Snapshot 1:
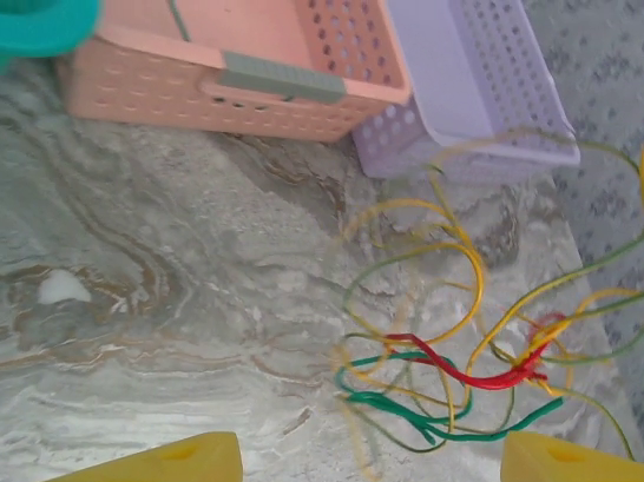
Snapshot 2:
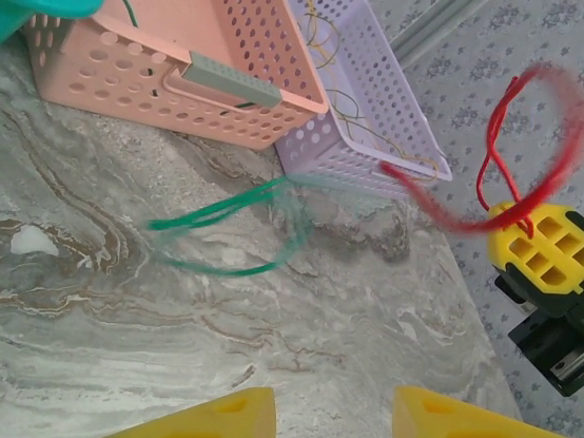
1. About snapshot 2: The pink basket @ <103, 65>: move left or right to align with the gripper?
Right.
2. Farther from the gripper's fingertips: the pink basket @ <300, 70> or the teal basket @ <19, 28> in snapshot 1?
The pink basket.
